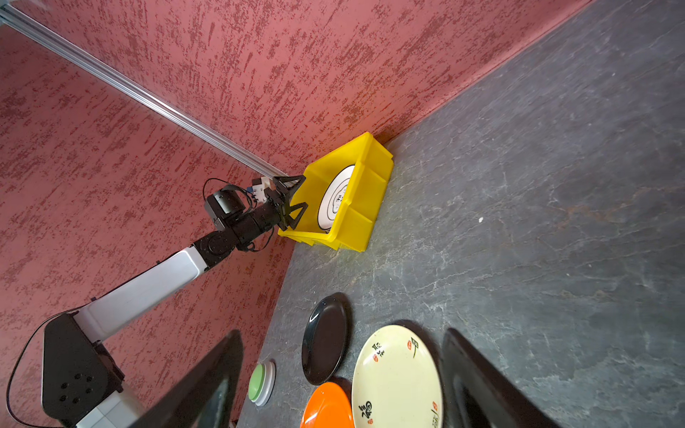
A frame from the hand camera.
- Can you confirm the glossy black plate at (324, 341) lies to the right of the end effector? Return a boolean.
= false
- side-to-side offset of the white plate at (396, 381) from fingertips
I need it in millimetres. Number only. Use signs: + is right.
= +82
- In the gripper's own coordinates, how far up or down is the white plate at (396, 381) from its approach axis, in millimetres? Number only. Positive means down.
= +261
- From the tips of the fingers, how far forward along the approach axis is the glossy black plate at (324, 341), in millimetres? Number only.
= 260
- Please report the distance between the lens and the white plate at (396, 381). I need it in millimetres. Number only.
= 331
